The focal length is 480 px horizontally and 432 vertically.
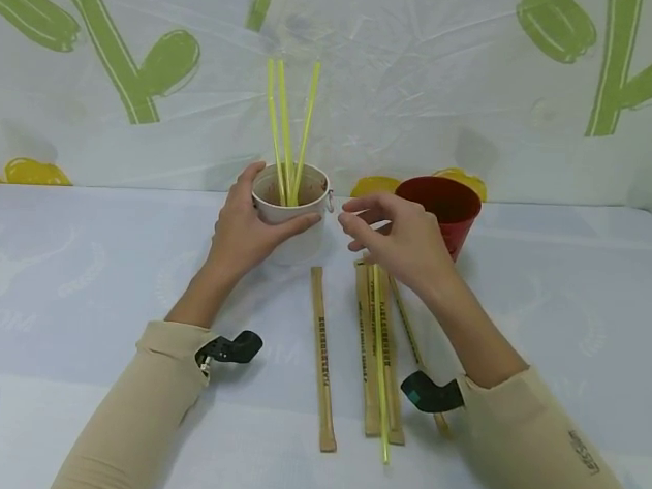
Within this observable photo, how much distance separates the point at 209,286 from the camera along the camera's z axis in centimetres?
48.5

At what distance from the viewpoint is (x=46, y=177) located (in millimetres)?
698

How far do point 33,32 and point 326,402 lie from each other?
0.574 meters

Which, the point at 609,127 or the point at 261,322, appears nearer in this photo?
the point at 261,322

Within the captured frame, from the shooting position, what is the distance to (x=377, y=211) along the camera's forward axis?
50.2 cm

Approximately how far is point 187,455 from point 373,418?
6.98 inches

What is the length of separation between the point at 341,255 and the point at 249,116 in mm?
239

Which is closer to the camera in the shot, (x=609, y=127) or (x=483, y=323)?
(x=483, y=323)

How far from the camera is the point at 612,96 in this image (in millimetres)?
628

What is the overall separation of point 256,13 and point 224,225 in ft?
0.903

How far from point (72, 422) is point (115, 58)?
459mm

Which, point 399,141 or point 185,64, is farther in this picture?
point 399,141

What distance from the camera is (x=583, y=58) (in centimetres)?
59.3

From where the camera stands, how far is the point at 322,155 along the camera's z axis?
0.677 m

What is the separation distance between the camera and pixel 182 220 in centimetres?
66.9

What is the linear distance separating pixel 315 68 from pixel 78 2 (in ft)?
0.923

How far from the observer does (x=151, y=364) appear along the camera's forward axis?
1.390 ft

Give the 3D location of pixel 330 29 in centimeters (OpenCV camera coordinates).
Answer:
(0.6, -28.0, 55.7)

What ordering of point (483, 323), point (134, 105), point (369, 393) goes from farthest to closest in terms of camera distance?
point (134, 105) → point (369, 393) → point (483, 323)

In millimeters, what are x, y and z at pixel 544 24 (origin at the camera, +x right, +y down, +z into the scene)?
(253, -285, 562)

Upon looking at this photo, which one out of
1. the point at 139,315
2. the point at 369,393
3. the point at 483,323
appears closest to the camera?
the point at 483,323

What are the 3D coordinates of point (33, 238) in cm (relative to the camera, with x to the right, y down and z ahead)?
(-39.1, -0.9, 63.1)

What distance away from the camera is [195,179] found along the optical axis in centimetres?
70.5
